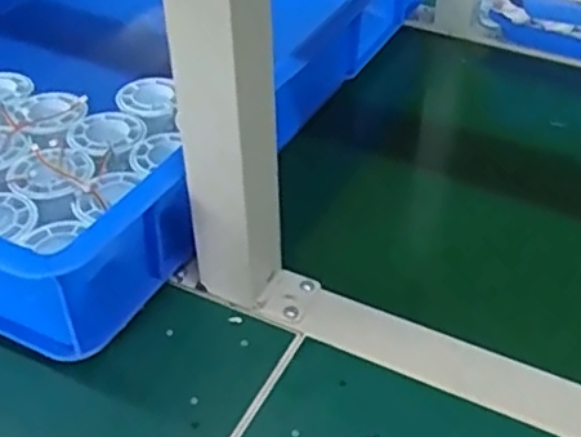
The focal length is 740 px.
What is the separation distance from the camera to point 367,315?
0.490 meters

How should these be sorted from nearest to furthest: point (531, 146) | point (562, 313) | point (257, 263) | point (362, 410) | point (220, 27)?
point (220, 27)
point (362, 410)
point (257, 263)
point (562, 313)
point (531, 146)

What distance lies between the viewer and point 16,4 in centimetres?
79.2

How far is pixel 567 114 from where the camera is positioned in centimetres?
73.9

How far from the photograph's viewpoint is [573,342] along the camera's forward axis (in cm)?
67.4

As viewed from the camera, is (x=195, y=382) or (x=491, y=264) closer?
(x=195, y=382)

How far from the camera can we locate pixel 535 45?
28.69 inches

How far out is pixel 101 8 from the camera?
877 mm

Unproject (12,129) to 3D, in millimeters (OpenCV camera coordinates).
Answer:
(-201, -65, 551)

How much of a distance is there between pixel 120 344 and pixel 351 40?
321 mm

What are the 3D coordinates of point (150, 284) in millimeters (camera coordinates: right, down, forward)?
(-92, 43, 498)

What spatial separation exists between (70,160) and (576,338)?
18.45 inches

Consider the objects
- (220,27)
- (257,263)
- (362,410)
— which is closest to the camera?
(220,27)

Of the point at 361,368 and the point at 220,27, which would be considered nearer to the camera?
the point at 220,27

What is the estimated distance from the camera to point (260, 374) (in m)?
0.454

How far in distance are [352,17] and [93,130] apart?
8.98 inches

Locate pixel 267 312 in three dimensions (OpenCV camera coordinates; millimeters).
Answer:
(-15, 62, 491)

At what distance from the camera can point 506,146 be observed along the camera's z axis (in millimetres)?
771

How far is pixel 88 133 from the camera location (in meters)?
0.545

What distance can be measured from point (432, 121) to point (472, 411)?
17.04 inches

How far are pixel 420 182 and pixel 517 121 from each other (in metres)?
0.120

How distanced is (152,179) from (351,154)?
0.290 m

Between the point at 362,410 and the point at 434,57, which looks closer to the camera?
the point at 362,410
